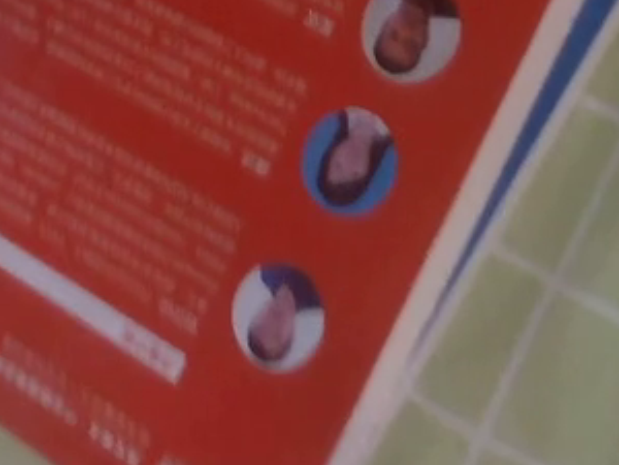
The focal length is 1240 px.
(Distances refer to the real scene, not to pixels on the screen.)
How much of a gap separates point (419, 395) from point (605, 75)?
0.089m

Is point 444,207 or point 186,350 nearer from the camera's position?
point 444,207

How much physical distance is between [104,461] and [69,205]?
2.44 inches

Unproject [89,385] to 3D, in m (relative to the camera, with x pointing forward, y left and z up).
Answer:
(0.301, 0.052, -0.036)

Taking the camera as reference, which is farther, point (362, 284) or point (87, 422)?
point (87, 422)

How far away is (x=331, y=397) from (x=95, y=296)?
6.5cm

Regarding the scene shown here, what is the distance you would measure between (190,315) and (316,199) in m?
0.041

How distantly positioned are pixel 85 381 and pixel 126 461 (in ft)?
0.072

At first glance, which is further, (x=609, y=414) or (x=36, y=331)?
(x=36, y=331)

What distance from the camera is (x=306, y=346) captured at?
277mm

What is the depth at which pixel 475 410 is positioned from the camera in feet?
0.974

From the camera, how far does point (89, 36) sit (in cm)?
30.7

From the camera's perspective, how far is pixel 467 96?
26.5 cm

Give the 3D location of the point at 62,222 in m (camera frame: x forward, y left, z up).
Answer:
(0.307, 0.059, 0.002)

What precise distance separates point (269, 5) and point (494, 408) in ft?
0.355

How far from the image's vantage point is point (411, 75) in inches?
10.65

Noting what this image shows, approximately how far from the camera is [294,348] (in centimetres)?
27.8

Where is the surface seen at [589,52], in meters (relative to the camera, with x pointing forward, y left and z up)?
(0.281, -0.064, 0.041)

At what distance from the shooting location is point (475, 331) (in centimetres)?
29.8

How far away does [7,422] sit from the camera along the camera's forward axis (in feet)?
1.028

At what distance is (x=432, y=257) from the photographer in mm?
268
